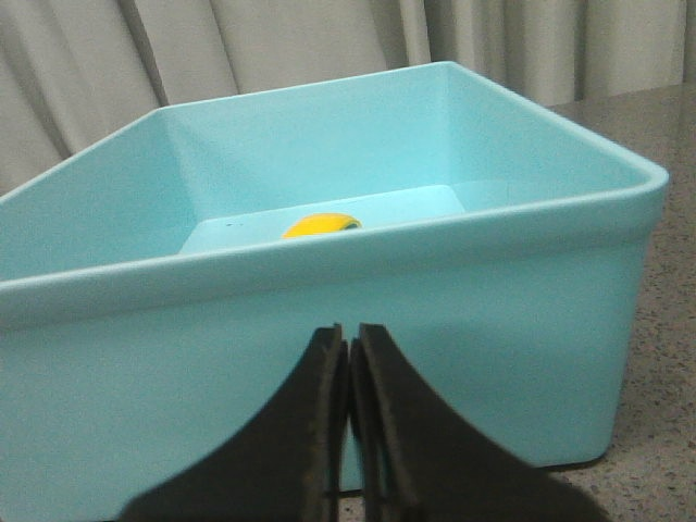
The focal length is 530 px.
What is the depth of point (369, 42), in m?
0.620
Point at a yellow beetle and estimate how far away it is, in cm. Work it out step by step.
Pixel: (332, 222)
Opposite edges: (289, 227), (354, 218)
Size in pixels = sqrt((354 - 289)^2 + (227 - 218)^2) = 66 px
Real size ≈ 3.9 cm
Distance from the camera = focal length * real size / size in pixels = 530 * 3.9 / 66 = 31.3 cm
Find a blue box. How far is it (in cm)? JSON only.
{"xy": [160, 309], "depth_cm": 14.6}
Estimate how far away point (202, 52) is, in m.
0.602
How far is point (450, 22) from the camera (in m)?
0.646
